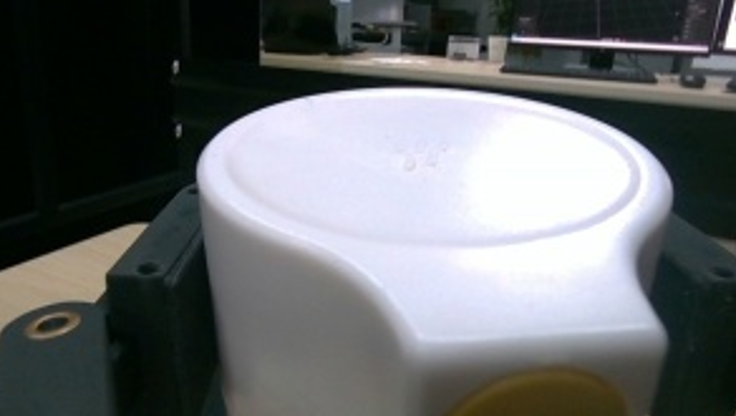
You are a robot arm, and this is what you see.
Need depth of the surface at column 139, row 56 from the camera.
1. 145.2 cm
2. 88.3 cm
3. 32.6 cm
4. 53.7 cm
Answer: 1
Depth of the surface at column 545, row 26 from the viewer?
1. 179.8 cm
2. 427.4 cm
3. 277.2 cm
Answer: 1
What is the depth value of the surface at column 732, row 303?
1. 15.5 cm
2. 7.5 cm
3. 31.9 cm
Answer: 2
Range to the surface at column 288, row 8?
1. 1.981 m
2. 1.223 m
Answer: 1
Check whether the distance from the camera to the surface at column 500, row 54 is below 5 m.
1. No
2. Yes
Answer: 2
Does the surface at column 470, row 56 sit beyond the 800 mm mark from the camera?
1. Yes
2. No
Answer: 1
